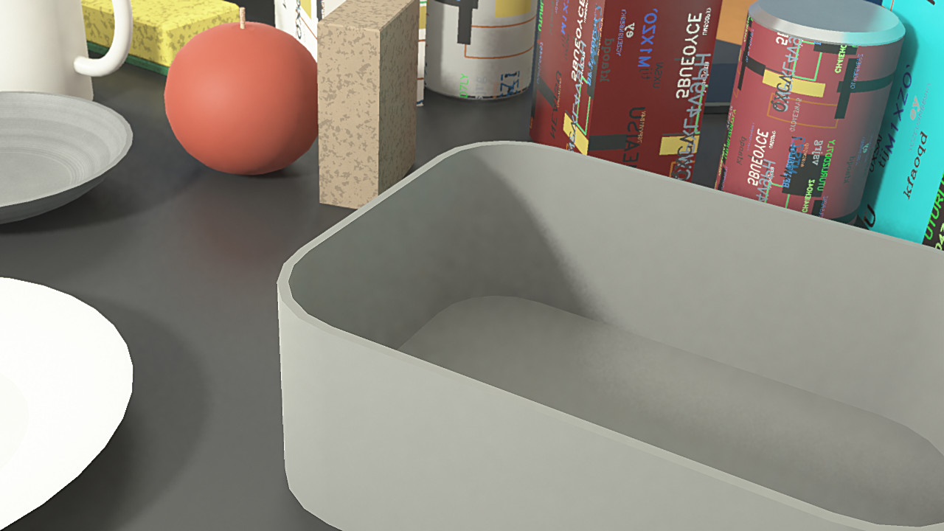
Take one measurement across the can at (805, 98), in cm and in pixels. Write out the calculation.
True span ~ 7.2 cm
Edge pixels: (735, 80), (881, 119)
Apparent span = sqrt((881 - 735)**2 + (119 - 80)**2) = 151 px
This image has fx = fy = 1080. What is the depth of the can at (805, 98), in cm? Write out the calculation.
Distance = focal length * true span / apparent span = 1080 * 7.2 / 151 = 51.5 cm
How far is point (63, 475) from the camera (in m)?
0.343
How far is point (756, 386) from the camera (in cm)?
43.2
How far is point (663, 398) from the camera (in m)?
0.422
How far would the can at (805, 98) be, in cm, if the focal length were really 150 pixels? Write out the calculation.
Distance = focal length * true span / apparent span = 150 * 7.2 / 151 = 7.2 cm
